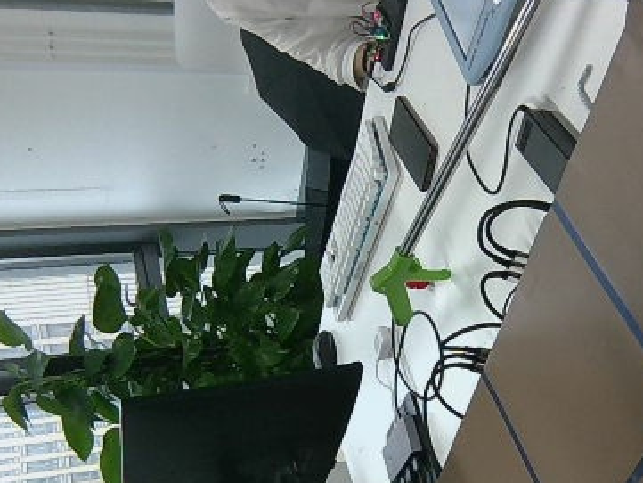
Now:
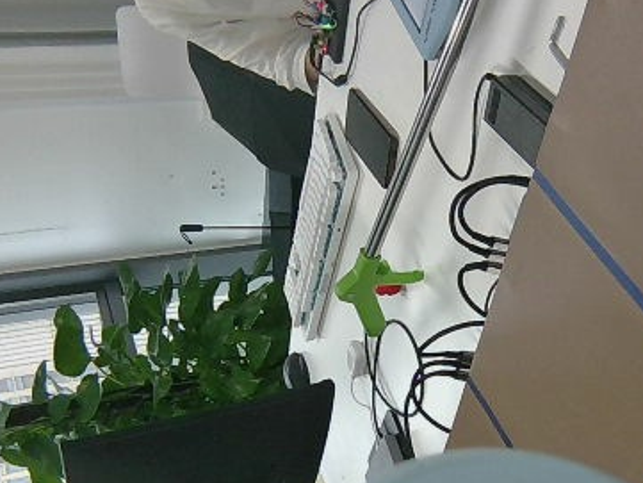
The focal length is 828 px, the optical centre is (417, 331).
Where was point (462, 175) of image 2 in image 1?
[492, 190]
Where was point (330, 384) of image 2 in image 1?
[359, 366]
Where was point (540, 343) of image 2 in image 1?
[546, 349]
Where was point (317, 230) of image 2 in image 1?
[356, 222]
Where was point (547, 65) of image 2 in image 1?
[574, 104]
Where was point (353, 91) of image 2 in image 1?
[400, 99]
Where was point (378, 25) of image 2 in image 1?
[427, 43]
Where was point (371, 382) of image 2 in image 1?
[394, 365]
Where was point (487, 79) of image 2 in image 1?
[521, 110]
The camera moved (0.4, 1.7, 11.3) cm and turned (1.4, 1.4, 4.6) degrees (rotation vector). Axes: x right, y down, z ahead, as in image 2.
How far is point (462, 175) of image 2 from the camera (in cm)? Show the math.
In image 1: (492, 190)
Lens distortion: small
Corrected for the turn = (492, 190) rotated by (-1.4, -1.4, -4.6) degrees = (461, 206)
Shift in y = 206 − 175 = 31 px
Pixels from centre = 206 − 331 = -125 px
Depth = (focal length × move down − pixels from centre × move ahead) ÷ shift = (828 × 1.7 − (-125) × 11.3) ÷ 31 = (1407.6 − (-1412.5)) ÷ 31 = 2820.1 ÷ 31 = 91.0 cm
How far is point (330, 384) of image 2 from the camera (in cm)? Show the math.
In image 1: (359, 366)
Lens distortion: small
Corrected for the turn = (359, 366) rotated by (-1.4, -1.4, -4.6) degrees = (342, 392)
Shift in x = 342 − 330 = 12 px
Pixels from centre = 342 − 417 = -75 px
Depth = (focal length × move right − pixels from centre × move ahead) ÷ shift = (828 × 0.4 − (-75) × 11.3) ÷ 12 = (331.2 − (-847.5)) ÷ 12 = 1178.7 ÷ 12 = 98.2 cm
